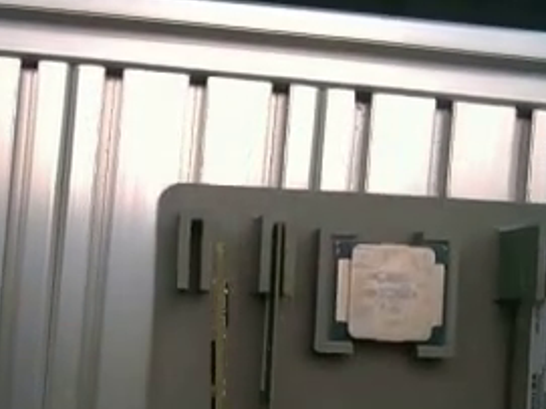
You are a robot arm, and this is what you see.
Find the depth of the spot at pixel (186,279).
A: 0.756 m B: 0.347 m

B

What's the depth to the spot at pixel (287,333)?
A: 0.369 m B: 0.715 m

A

Estimate, in the real 3D scene, the distance from the spot at pixel (375,363) to the spot at pixel (238,343).
A: 0.065 m B: 0.140 m

A

What's the straight distance from the spot at pixel (232,97) over to the spot at pixel (186,279)?
A: 0.064 m B: 0.043 m C: 0.095 m

C

The spot at pixel (238,343) — depth?
A: 0.094 m B: 0.048 m C: 0.365 m D: 0.185 m

C

